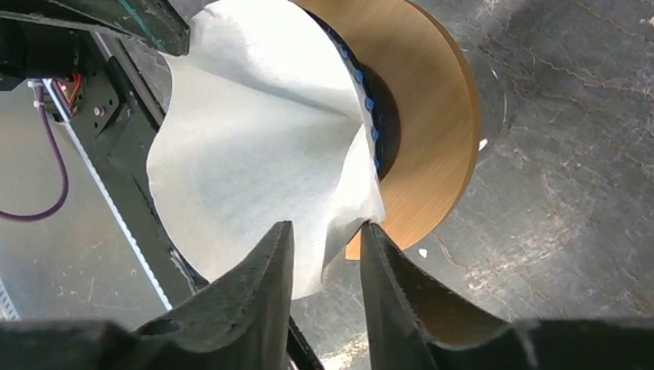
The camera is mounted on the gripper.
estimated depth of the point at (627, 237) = 29 cm
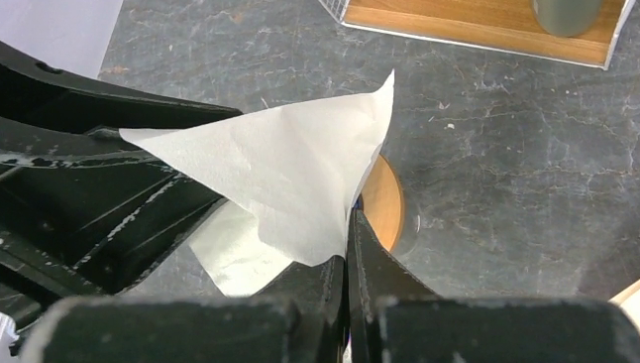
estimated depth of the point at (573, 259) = 38 cm
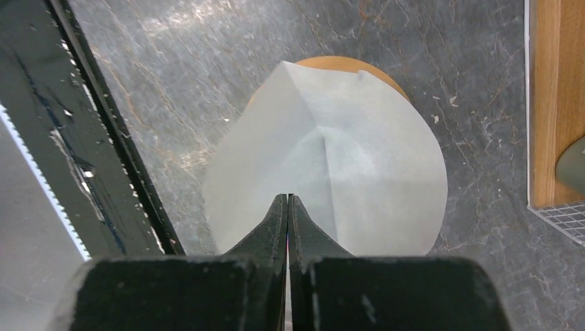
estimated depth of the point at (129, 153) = 37 cm
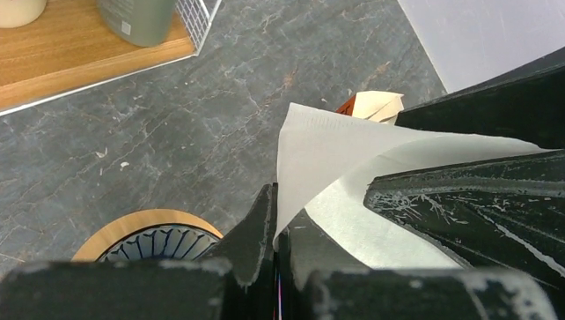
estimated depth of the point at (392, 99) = 40 cm
